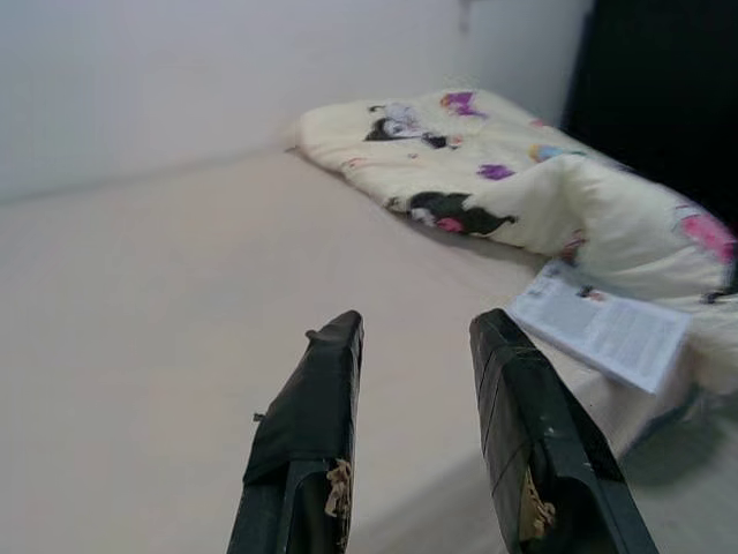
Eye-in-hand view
1. Camera-to-point (640, 304) range (cm)? Leave out the unit.
63.4
2. Camera-to-point (374, 232) range (cm)? Leave out the unit.
80.1
3. Camera-to-point (492, 330) range (cm)? Leave out the unit.
9.4
4. Camera-to-point (484, 241) range (cm)? Leave out the unit.
77.5
5. Camera-to-point (578, 257) range (cm)? Leave out the unit.
67.4
6. Camera-to-point (700, 216) range (cm)? Leave out the unit.
60.8
7. Give the 3D distance separating point (374, 232) and point (700, 216). I need it in cm. Leave out the unit.
46.4
8. How far is point (525, 389) from where the picture was taken (cm)? Leave out the unit.
7.4
